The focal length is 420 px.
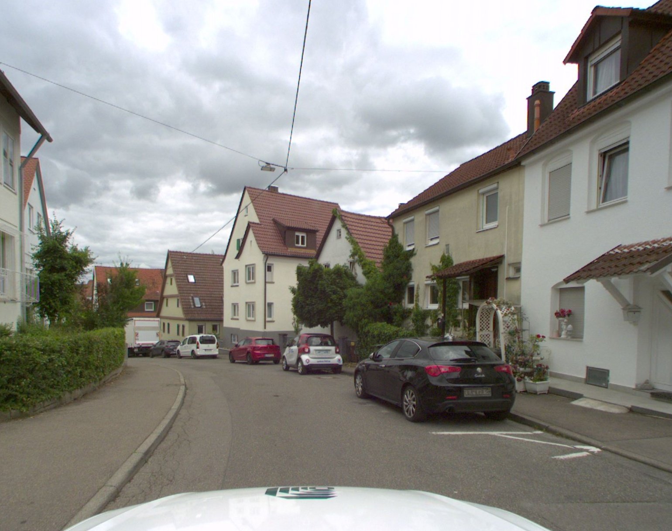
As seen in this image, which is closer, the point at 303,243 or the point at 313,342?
the point at 313,342

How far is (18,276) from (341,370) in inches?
430

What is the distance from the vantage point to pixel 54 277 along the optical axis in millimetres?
17627

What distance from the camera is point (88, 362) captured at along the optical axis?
8989 mm

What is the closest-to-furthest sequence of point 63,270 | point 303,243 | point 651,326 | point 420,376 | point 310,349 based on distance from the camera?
point 420,376
point 651,326
point 310,349
point 63,270
point 303,243

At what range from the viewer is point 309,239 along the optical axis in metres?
34.3

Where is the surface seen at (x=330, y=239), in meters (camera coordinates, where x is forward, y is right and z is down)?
(25.64, -0.44, -1.43)

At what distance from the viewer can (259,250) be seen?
31328 mm

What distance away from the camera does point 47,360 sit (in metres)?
6.73

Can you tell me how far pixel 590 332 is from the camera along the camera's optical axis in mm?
10019

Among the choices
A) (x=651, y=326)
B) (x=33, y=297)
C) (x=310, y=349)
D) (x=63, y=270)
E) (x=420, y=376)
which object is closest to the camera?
(x=420, y=376)

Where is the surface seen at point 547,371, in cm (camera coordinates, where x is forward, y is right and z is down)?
(1116, 535, 271)

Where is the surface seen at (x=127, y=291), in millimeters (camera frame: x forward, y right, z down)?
(17601, -9131, 1093)

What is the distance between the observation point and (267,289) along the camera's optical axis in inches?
1220

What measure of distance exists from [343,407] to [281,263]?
24.2 metres

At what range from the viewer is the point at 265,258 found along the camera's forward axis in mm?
31018

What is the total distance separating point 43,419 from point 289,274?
26.5 meters

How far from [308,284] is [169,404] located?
13.8m

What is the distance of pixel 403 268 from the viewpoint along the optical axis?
18075 millimetres

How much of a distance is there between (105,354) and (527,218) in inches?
473

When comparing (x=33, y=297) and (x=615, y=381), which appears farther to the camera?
(x=33, y=297)

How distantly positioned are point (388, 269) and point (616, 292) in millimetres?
10383

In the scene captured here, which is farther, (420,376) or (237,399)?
(237,399)
